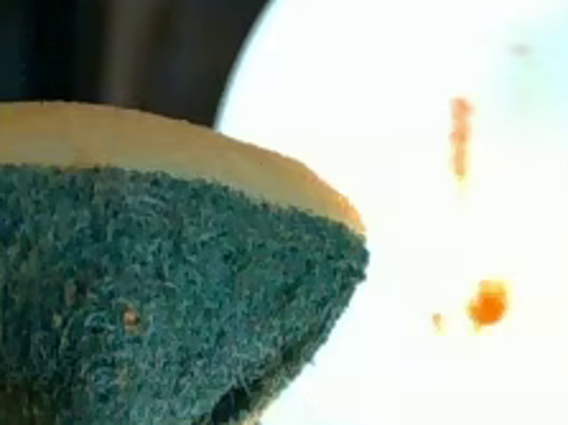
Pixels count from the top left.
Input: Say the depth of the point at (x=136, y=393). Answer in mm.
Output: 83 mm from the camera.
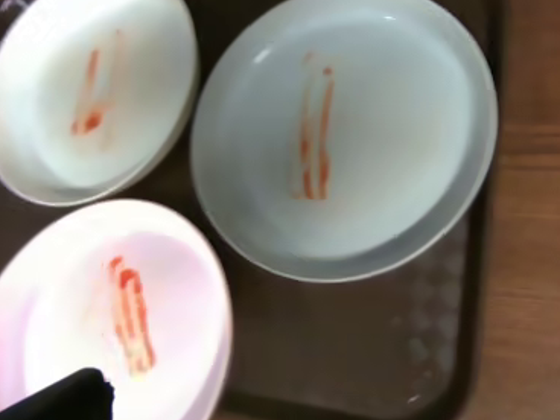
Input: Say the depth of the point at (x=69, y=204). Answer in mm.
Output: 361 mm from the camera.
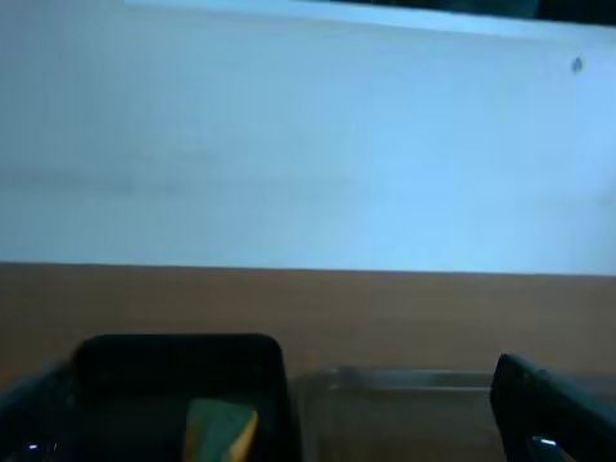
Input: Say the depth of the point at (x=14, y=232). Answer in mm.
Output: 585 mm from the camera.
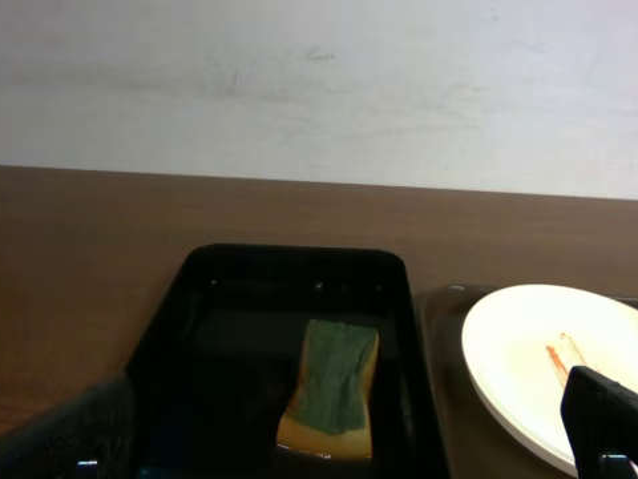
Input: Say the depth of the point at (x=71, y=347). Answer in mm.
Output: 342 mm from the camera.
